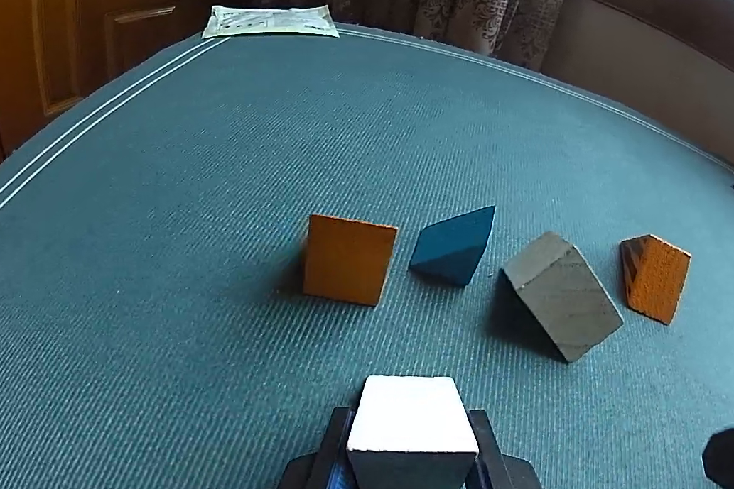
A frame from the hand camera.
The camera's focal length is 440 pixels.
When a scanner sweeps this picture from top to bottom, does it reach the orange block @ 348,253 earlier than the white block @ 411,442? yes
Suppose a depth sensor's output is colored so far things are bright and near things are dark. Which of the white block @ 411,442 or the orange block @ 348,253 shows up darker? the white block
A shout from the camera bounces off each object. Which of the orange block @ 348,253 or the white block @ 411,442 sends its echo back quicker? the white block
